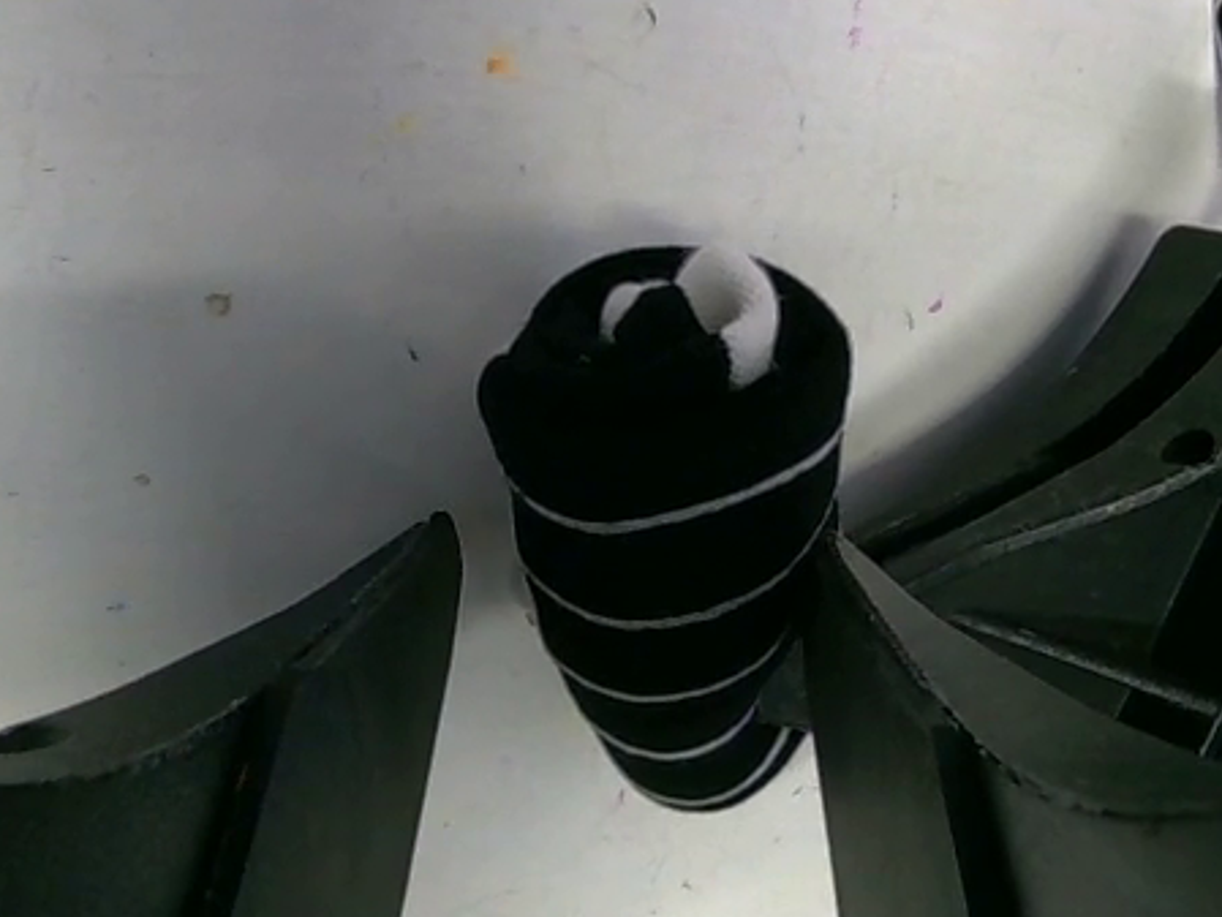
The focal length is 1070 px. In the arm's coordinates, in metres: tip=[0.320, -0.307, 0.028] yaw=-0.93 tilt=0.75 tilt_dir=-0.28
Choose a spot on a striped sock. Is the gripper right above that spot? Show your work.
Striped sock: pixel (673, 526)
Spot straight below the gripper: (626, 549)
Error right in the picture ≈ -0.008 m (measured in the arm's xy plane; from this camera angle, the point appears right of the landing spot)
Error up in the picture ≈ 0.017 m
Picture right, in the arm's axes = (cos(yaw), sin(yaw)) = (cos(-0.93), sin(-0.93)) = (0.598, -0.802)
Picture up, in the arm's axes = (-sin(yaw), cos(yaw)) = (0.802, 0.598)
Move = error right · picture right + error up · picture up = -0.008 · (0.598, -0.802) + 0.017 · (0.802, 0.598) = (0.009, 0.017) m
Goal = tip + move = (0.320, -0.307) + (0.009, 0.017) = (0.329, -0.290) m
Distance to move = √(0.009² + 0.017²) = 0.019 m
Lined up (within 0.02 m)? 0.019 < 0.02, so yes
